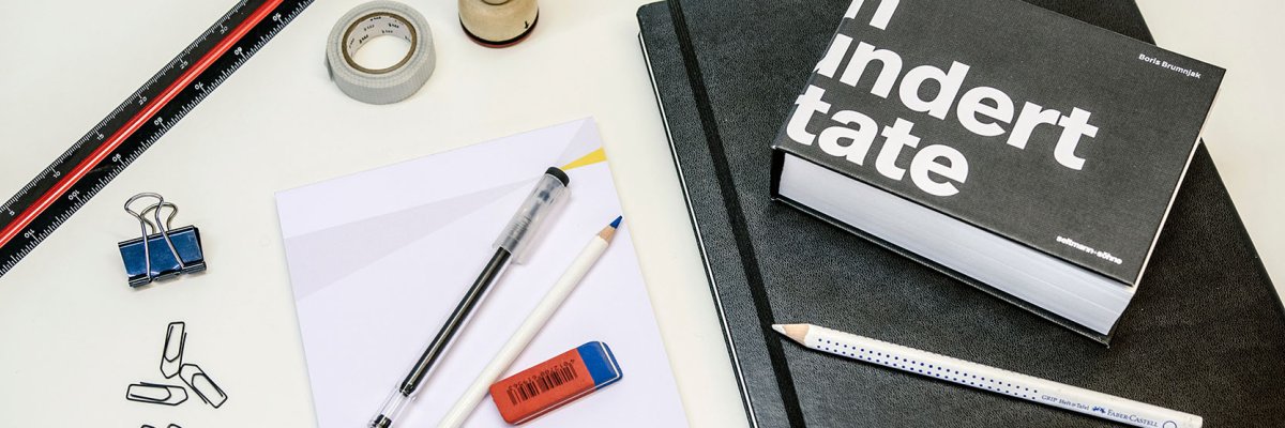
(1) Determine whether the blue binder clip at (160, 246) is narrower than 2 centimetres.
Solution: no
